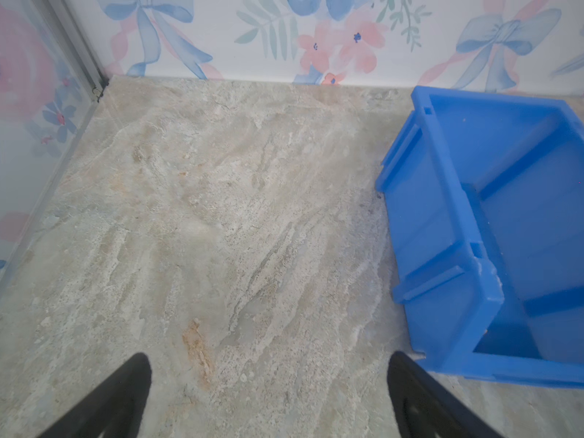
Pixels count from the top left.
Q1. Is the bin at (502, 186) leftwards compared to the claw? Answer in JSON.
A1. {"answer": false}

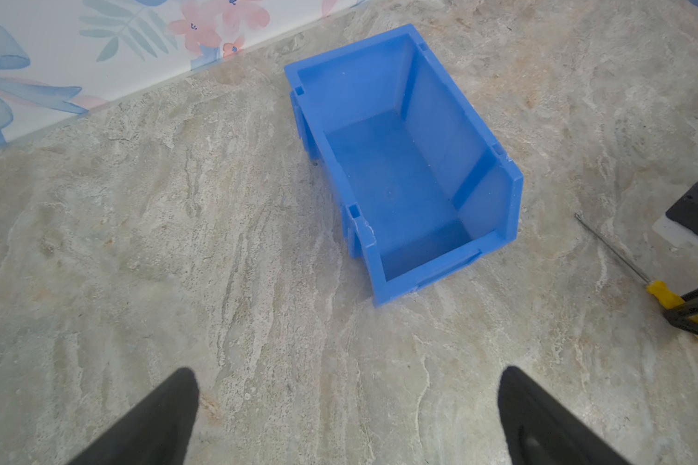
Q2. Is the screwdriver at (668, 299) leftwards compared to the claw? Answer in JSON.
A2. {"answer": false}

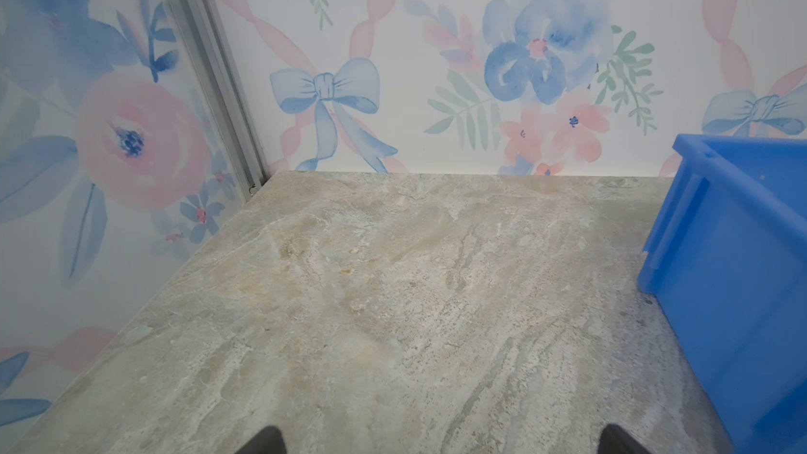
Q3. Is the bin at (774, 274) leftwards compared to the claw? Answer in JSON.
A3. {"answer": false}

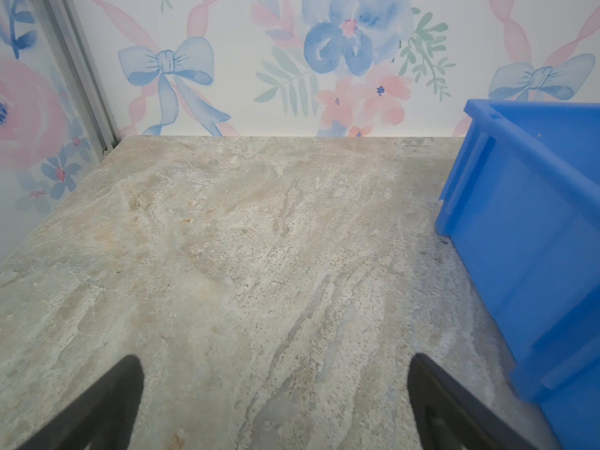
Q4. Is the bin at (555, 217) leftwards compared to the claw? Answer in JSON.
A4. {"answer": false}

